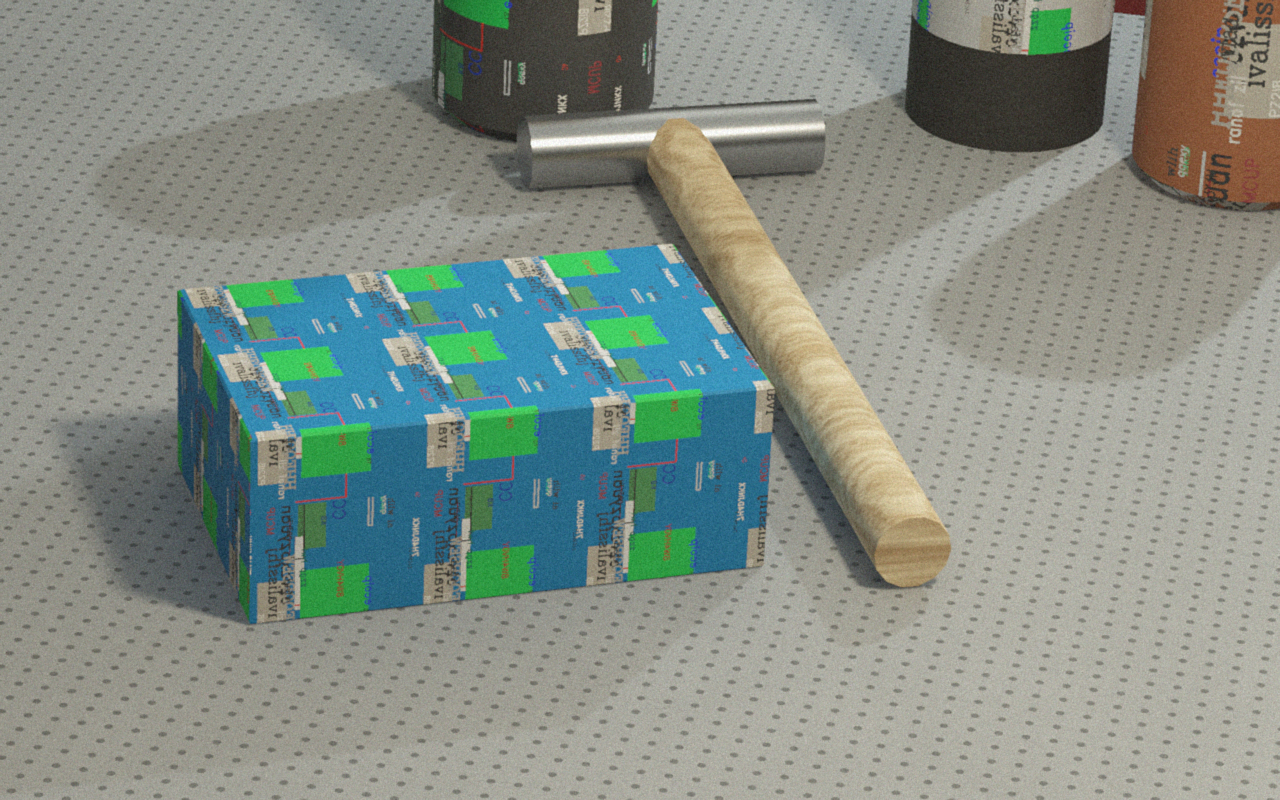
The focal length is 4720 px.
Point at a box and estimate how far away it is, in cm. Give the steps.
Pixel: (470, 431)
Endpoints: (178, 460), (773, 404)
Apparent size = sqrt((773 - 178)^2 + (460 - 404)^2) = 598 px
Physical size: about 19.7 cm
Depth = focal length * physical size / apparent size = 4720 * 19.7 / 598 = 155.5 cm
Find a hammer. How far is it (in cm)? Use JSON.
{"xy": [756, 288], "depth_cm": 160.3}
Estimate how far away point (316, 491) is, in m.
1.42
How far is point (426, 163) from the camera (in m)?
1.74
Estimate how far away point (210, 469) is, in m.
1.47
